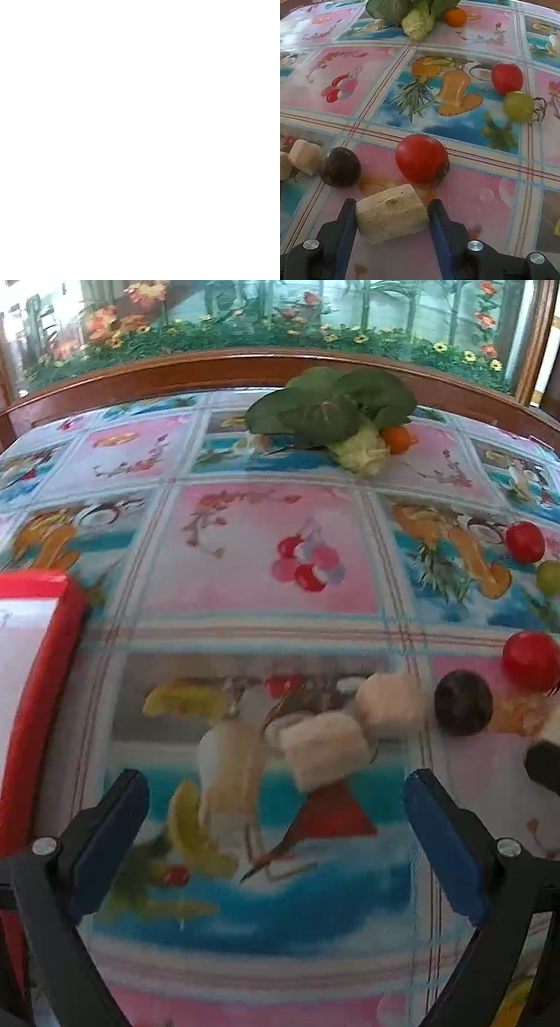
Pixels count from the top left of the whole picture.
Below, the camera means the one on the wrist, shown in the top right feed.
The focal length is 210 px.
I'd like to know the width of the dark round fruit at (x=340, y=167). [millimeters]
Probably around 28 mm.
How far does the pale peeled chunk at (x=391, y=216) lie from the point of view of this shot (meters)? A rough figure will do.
I'd say 0.10 m.
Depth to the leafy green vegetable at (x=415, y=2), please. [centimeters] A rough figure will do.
The camera is 23 cm from the leafy green vegetable at (x=415, y=2).
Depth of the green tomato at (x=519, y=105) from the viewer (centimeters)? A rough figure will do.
14 cm.
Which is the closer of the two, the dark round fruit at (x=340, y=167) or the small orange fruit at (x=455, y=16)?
the dark round fruit
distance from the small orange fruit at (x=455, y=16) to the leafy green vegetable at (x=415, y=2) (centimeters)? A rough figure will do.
I get 6 cm.
